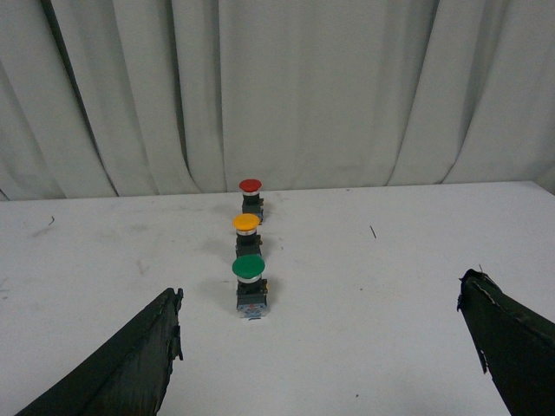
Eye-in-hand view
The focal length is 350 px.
In 3D, how far are the fingertips from the yellow cap?
Answer: 385 millimeters.
